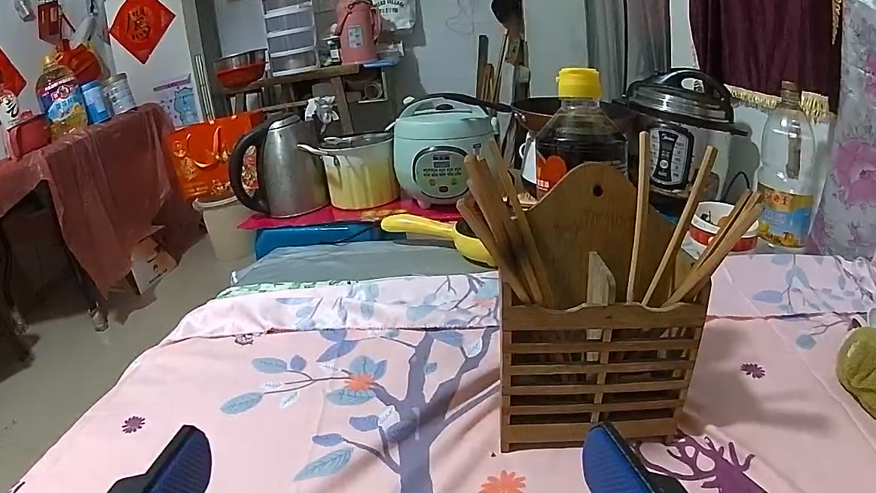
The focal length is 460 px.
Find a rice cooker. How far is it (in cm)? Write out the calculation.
Pixel: (441, 148)
Opposite edges: (393, 153), (488, 148)
Span in the image = sqrt((488 - 393)^2 + (153 - 148)^2) = 95 px
True span: about 18.8 cm
Depth = focal length * true span / span in the image = 460 * 18.8 / 95 = 91.0 cm
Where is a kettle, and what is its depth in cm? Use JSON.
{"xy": [271, 166], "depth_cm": 95.5}
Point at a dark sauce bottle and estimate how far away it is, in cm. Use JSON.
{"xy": [577, 125], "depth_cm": 30.8}
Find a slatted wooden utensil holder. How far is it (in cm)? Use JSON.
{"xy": [599, 366], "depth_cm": 28.8}
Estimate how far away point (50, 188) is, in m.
1.155
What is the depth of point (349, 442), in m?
0.342
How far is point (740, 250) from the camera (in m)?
0.541
